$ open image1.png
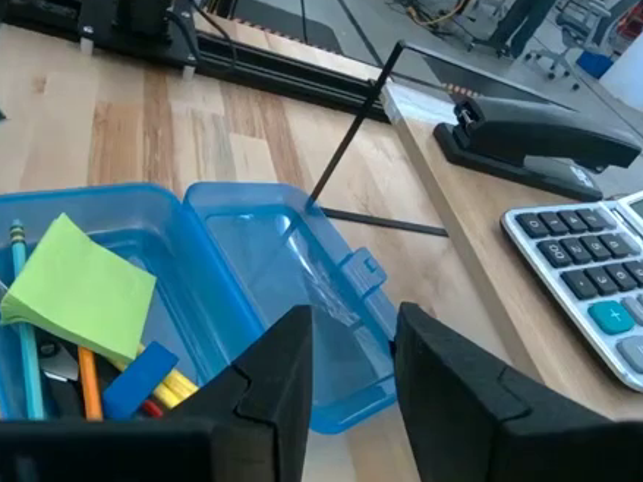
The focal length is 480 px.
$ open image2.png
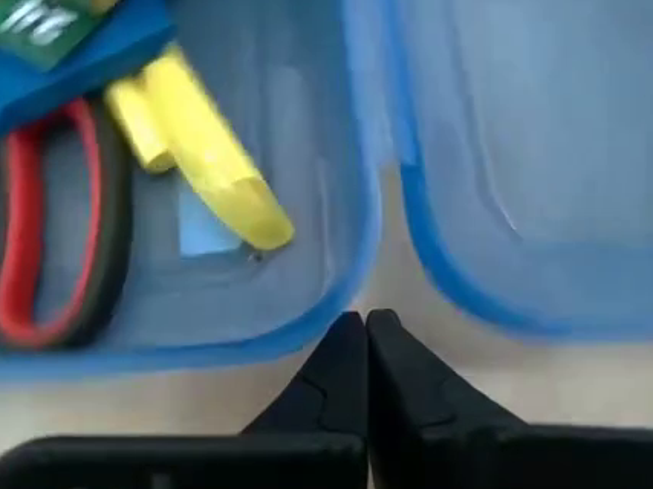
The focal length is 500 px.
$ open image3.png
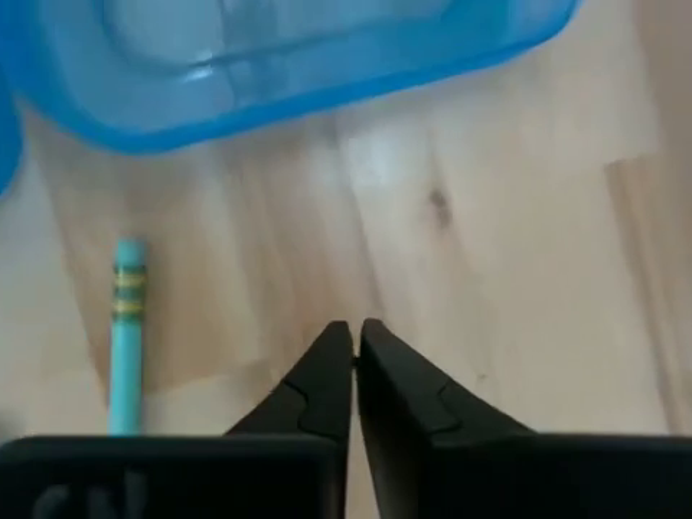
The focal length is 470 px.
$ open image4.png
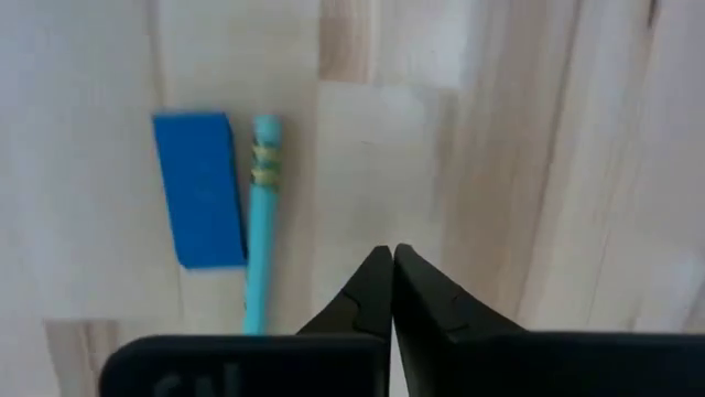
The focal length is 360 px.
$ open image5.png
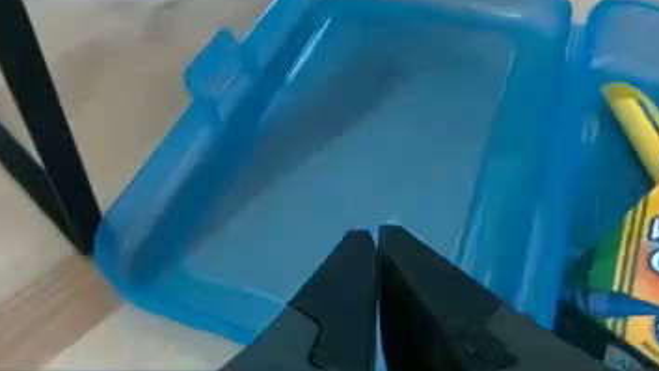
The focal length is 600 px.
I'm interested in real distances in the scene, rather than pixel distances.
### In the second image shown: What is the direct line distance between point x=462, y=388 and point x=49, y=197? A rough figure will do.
Just about 4 inches.

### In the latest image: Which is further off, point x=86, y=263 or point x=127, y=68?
Point x=127, y=68 is deeper.

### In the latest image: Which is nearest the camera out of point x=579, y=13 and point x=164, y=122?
Pretty sure it's point x=164, y=122.

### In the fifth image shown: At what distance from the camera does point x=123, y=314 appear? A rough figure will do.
8 inches from the camera.

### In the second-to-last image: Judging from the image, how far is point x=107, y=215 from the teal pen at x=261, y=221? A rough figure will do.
About 2 inches.

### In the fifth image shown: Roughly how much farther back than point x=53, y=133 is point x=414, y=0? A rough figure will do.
Point x=414, y=0 is 6 inches farther back.

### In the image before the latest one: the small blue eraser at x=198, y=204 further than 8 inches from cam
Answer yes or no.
no

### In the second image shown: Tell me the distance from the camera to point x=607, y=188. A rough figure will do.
5 inches.

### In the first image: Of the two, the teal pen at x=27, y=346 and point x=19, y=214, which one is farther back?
I'd go with point x=19, y=214.

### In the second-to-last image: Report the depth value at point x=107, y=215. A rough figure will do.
Depth: 4 inches.

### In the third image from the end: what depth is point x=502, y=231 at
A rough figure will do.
About 5 inches from the camera.

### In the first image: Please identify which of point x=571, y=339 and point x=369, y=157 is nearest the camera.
Point x=571, y=339 is nearer the lens.

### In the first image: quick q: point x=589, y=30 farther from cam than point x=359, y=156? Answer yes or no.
yes

